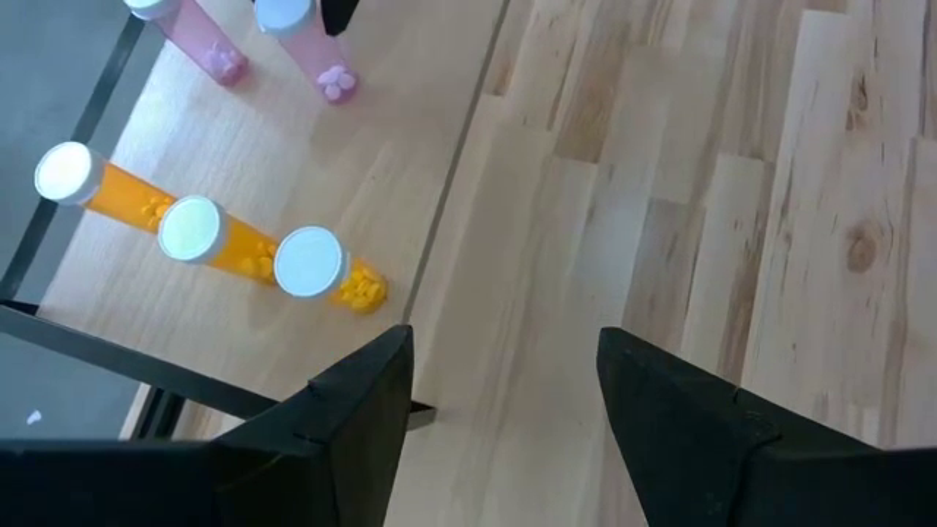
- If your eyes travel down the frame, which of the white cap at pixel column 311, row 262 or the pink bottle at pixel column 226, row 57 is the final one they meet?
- The white cap.
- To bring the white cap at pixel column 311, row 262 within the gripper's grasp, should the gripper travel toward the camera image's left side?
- Yes.
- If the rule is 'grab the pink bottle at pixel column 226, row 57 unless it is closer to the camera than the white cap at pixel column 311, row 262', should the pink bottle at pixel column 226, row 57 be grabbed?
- Yes.
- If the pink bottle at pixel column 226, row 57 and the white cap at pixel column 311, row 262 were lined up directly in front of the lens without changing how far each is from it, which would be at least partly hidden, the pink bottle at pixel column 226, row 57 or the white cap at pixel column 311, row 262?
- The pink bottle.
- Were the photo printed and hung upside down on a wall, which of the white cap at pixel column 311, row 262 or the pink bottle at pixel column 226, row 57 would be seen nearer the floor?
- The pink bottle.
